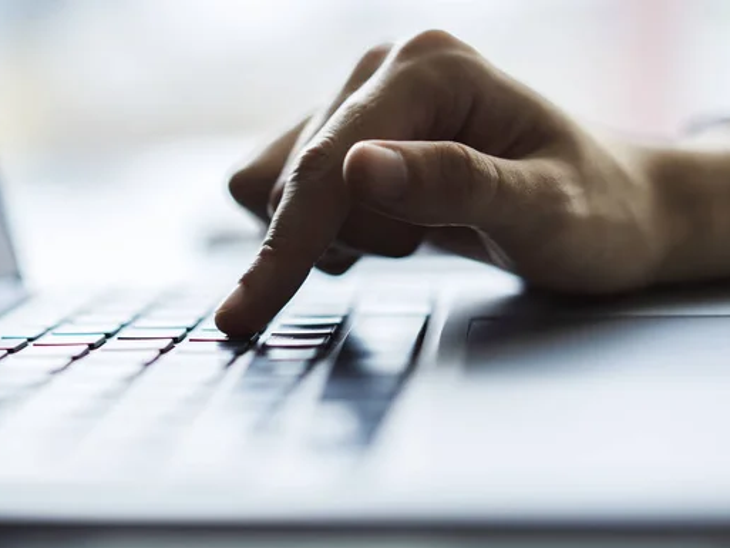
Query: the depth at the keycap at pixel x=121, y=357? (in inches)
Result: 13 inches
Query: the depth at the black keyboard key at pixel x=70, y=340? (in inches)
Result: 14 inches
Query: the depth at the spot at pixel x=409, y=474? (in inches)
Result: 10 inches
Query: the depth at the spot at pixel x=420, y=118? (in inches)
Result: 15 inches
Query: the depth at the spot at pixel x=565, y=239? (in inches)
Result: 14 inches
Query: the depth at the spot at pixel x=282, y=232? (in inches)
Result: 14 inches
